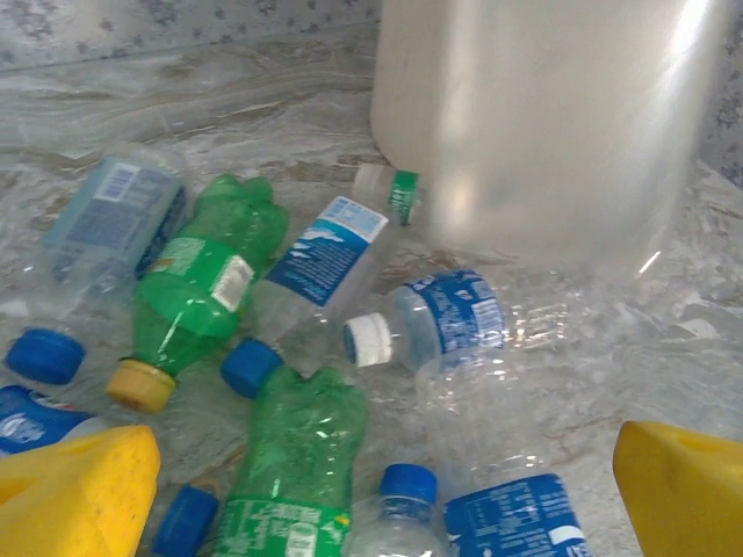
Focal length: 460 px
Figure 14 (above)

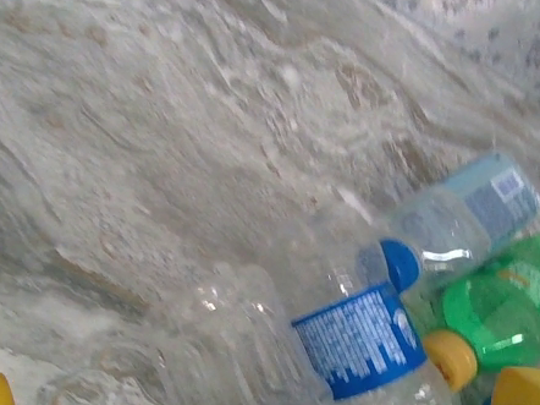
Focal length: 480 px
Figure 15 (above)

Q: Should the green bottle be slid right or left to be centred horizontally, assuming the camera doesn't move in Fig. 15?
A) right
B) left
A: B
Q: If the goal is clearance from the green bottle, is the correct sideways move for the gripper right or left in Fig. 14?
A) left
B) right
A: B
